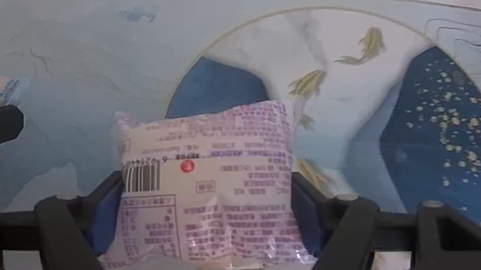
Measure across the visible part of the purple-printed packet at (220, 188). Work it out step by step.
Actual size: about 5.4 cm
Opposite edges: (121, 198), (290, 182)
Size in pixels = sqrt((290 - 121)^2 + (198 - 182)^2) = 170 px
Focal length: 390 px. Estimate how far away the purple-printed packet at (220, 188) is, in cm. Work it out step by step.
Depth = focal length * actual size / size in pixels = 390 * 5.4 / 170 = 12.4 cm
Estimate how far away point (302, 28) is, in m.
0.300
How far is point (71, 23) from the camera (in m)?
0.327
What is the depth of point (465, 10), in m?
0.302
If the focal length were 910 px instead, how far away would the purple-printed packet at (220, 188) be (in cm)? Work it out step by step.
Depth = focal length * actual size / size in pixels = 910 * 5.4 / 170 = 28.9 cm
